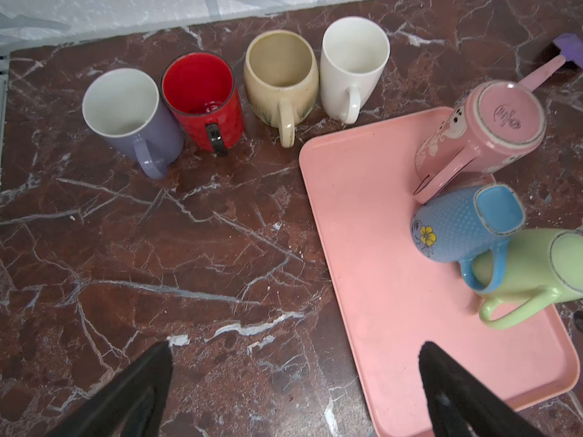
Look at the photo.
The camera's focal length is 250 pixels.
> If the robot grabbed the blue mug near (468, 222) when it meant to grab the white mug near (356, 41), did it err to the left or right? Format: JSON
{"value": "right"}
> If the blue mug near (468, 222) were slid straight toward the white mug near (356, 41), would it move right or left across the image? Format: JSON
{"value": "left"}
> Suppose you stand behind the camera facing the same way. Which shoulder, right or left, is the lilac mug near (128, 115) farther from? Format: JSON
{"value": "right"}
> Sliding the camera sideways to centre the lilac mug near (128, 115), which way should it move, right or left? Format: JSON
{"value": "left"}
> Which of the image's two halves, left or right, should you print if you want the red mug near (198, 84) in the print? Format: JSON
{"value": "left"}
> Once the picture is rotated 180 degrees, which would have the smaller top-origin y pixel value, the red mug near (198, 84) or the blue mug near (468, 222)? Format: JSON
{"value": "the blue mug"}
